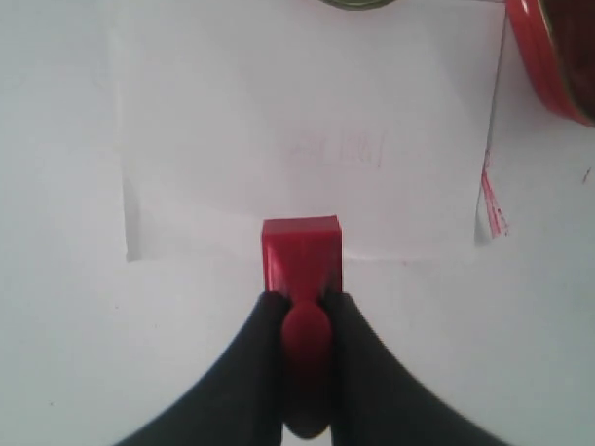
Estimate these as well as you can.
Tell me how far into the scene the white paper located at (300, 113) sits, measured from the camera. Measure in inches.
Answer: That's 7.1 in.
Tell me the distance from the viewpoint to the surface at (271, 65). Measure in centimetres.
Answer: 17.5 cm.
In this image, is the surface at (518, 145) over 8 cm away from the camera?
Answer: Yes.
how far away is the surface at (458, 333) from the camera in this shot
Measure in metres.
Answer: Somewhere near 0.217 m.
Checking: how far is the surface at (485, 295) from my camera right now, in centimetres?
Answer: 21.4 cm.
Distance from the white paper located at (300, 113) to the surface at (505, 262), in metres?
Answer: ~0.111 m
